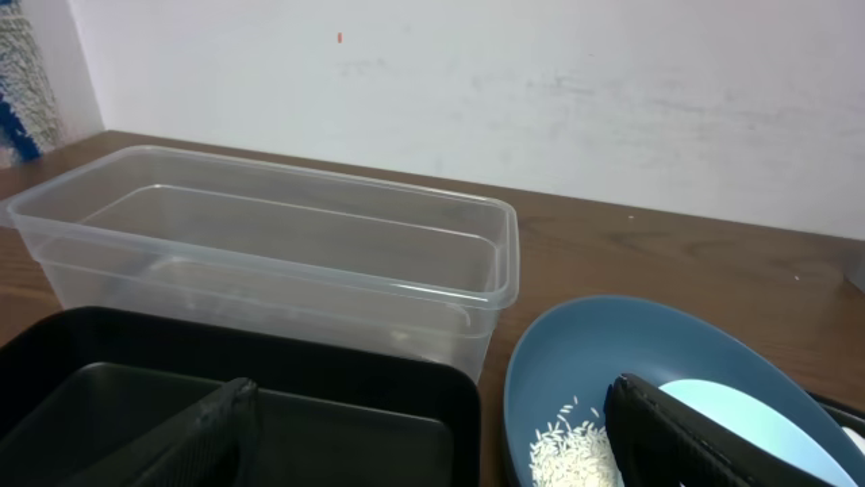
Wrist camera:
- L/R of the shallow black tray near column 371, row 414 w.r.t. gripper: left
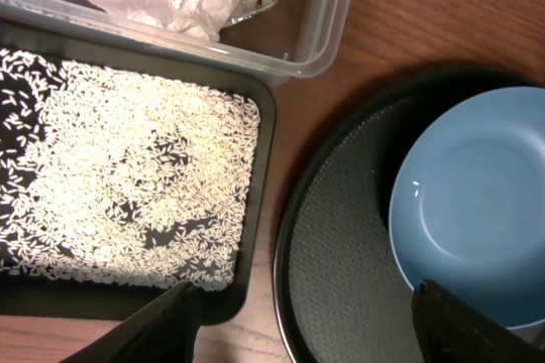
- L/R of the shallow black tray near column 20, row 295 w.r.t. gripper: left
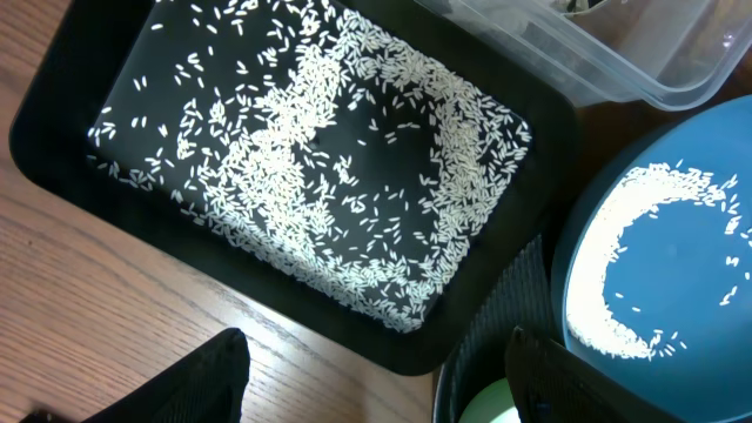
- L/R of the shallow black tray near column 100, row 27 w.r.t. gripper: left
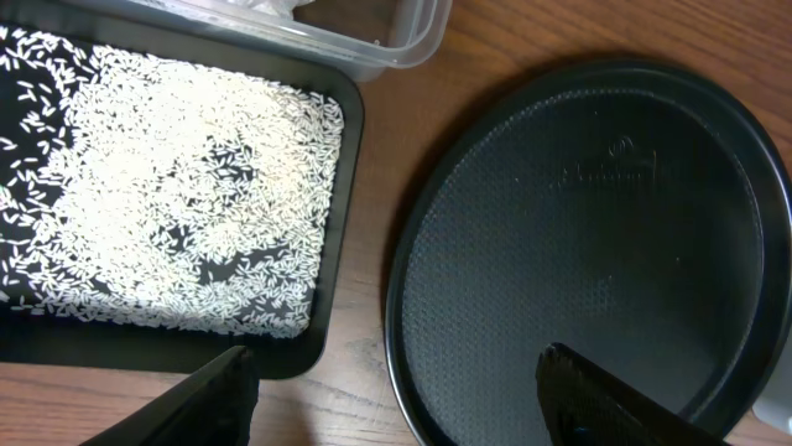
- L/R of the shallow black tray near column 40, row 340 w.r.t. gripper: left
